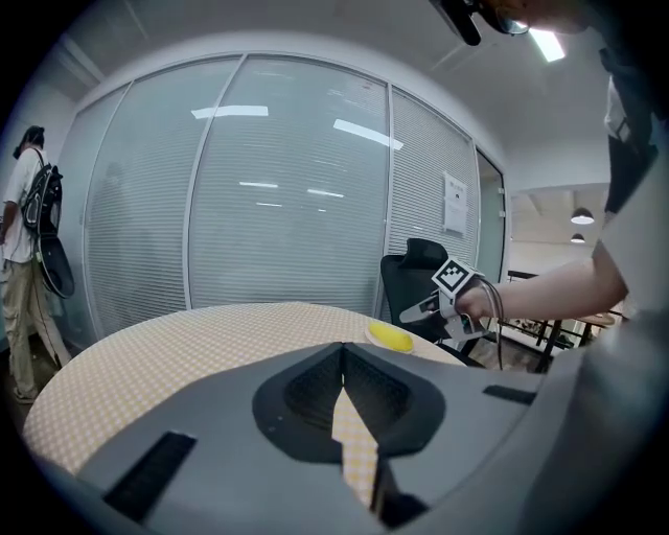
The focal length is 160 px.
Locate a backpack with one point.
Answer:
(43, 201)

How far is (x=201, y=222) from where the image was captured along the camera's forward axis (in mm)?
621

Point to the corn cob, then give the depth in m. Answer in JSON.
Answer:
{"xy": [392, 335], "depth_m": 0.417}

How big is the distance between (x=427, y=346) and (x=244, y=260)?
83.5 cm

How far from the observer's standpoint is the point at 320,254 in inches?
32.27

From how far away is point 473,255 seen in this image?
1.217 m

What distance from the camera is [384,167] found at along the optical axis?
85.7cm

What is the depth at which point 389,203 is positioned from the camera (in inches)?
34.94

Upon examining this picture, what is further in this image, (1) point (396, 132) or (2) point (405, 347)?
(1) point (396, 132)

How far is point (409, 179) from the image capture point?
917mm

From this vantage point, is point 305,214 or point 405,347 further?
point 305,214

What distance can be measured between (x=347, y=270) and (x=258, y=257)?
0.471 m

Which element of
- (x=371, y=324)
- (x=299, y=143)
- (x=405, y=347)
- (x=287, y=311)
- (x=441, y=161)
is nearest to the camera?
(x=405, y=347)

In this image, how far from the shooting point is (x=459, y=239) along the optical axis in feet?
3.697

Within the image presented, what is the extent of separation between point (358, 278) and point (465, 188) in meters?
1.290

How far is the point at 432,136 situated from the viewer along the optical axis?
3.087 ft

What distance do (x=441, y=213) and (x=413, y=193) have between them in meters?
0.308

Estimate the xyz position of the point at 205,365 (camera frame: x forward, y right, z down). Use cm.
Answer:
(25.6, -29.0, 21.8)

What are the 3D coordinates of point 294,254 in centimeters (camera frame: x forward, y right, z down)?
(78.1, -21.3, -6.3)
